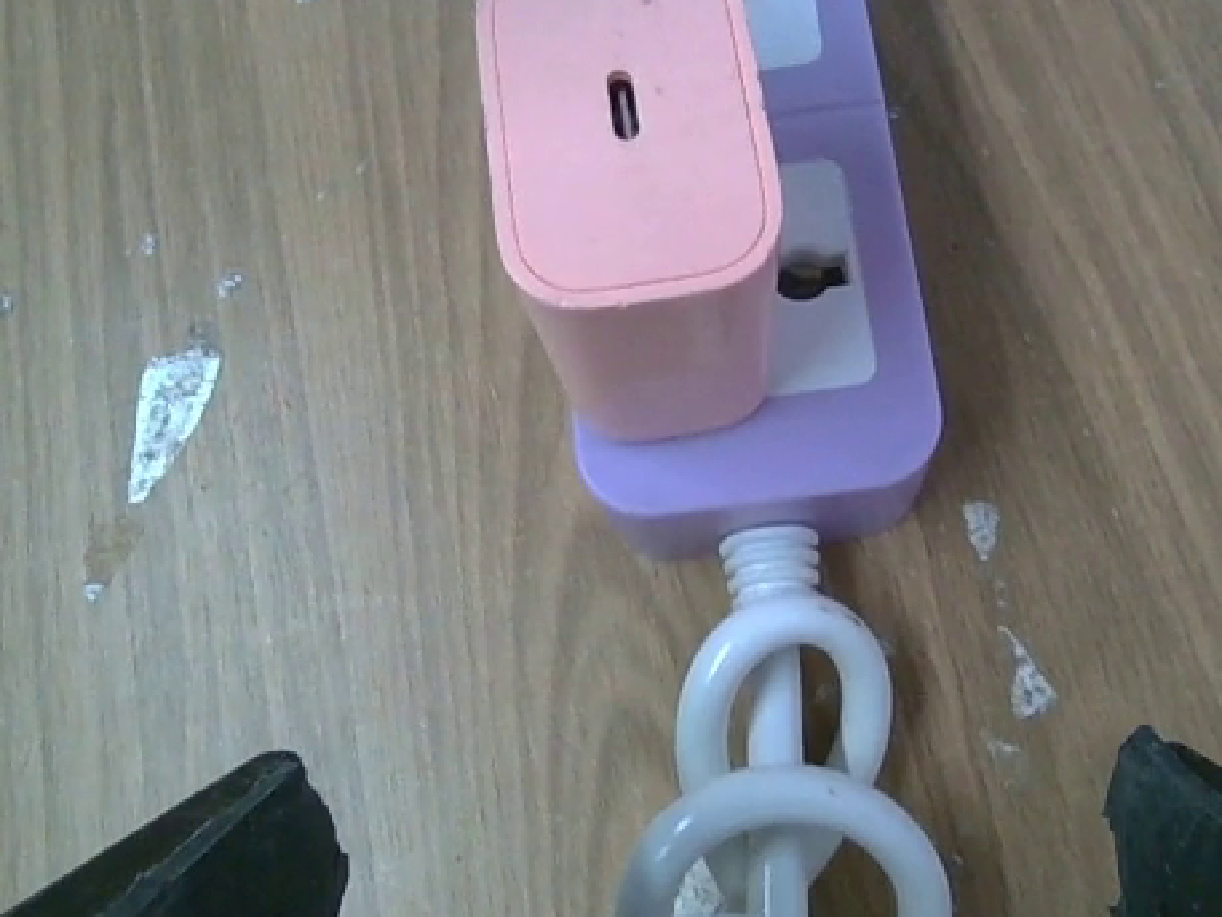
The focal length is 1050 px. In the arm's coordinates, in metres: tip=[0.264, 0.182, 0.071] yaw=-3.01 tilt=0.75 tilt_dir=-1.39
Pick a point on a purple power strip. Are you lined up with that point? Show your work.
Purple power strip: pixel (830, 458)
Going straight down, the gripper lands at: (735, 798)
Offset right in the image ≈ 0.013 m
Offset up in the image ≈ 0.042 m
Image right, in the arm's axes = (cos(yaw), sin(yaw)) = (cos(-3.01), sin(-3.01)) = (-0.991, -0.131)
Image up, in the arm's axes = (-sin(yaw), cos(yaw)) = (0.131, -0.991)
Move = offset right * image right + offset up * image up = 0.013 * (-0.991, -0.131) + 0.042 * (0.131, -0.991) = (-0.007, -0.043) m
New position = tip + move = (0.264, 0.182) + (-0.007, -0.043) = (0.257, 0.139) m
Distance to move = sqrt((-0.007)^2 + (-0.043)^2) = 0.044 m
Lined up (within 0.02 m)? 0.044 >= 0.02, so no
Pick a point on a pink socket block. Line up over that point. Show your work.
Pink socket block: pixel (635, 172)
Going straight down, the gripper lands at: (735, 798)
Offset right in the image ≈ -0.008 m
Offset up in the image ≈ 0.057 m
Image right, in the arm's axes = (cos(yaw), sin(yaw)) = (cos(-3.01), sin(-3.01)) = (-0.991, -0.131)
Image up, in the arm's axes = (-sin(yaw), cos(yaw)) = (0.131, -0.991)
Move = offset right * image right + offset up * image up = -0.008 * (-0.991, -0.131) + 0.057 * (0.131, -0.991) = (0.015, -0.055) m
New position = tip + move = (0.264, 0.182) + (0.015, -0.055) = (0.279, 0.127) m
Distance to move = sqrt(0.015^2 + (-0.055)^2) = 0.057 m
Lined up to begin with (within 0.02 m)? 0.057 >= 0.02, so no
